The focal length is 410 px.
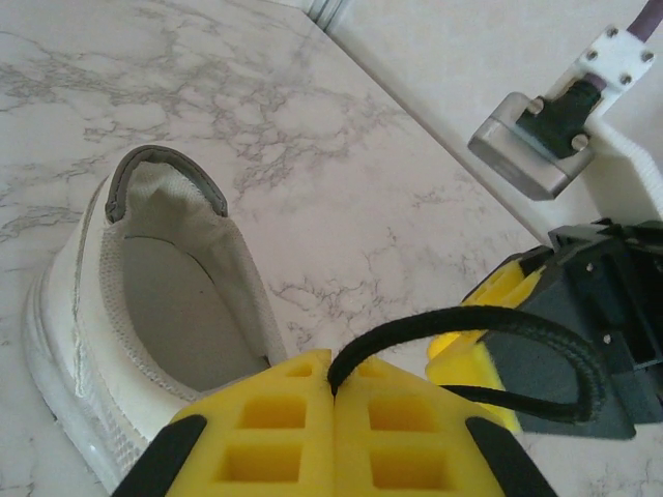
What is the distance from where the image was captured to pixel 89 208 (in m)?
0.117

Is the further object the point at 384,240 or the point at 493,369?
the point at 384,240

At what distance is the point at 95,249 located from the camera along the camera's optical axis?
10.9 centimetres

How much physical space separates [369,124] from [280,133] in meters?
0.155

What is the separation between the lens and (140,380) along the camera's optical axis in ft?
0.317

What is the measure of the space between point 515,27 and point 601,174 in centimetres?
45.9

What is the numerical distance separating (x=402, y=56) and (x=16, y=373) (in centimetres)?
61.0

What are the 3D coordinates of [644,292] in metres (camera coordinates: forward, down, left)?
(0.132, 0.015, -0.103)

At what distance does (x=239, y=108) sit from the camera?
33.2cm

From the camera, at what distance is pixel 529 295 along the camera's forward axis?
14.4 centimetres

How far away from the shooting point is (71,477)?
132 mm

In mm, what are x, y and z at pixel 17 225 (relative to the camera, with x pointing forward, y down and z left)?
(174, -9, 135)

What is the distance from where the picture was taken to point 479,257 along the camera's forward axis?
0.406 m

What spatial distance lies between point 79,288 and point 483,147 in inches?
5.95

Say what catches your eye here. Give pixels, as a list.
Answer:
- lace [465, 322]

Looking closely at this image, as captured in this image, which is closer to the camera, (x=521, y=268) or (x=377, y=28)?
(x=521, y=268)

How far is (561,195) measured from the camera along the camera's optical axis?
554mm

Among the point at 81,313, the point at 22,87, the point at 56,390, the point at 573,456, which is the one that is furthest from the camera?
the point at 573,456
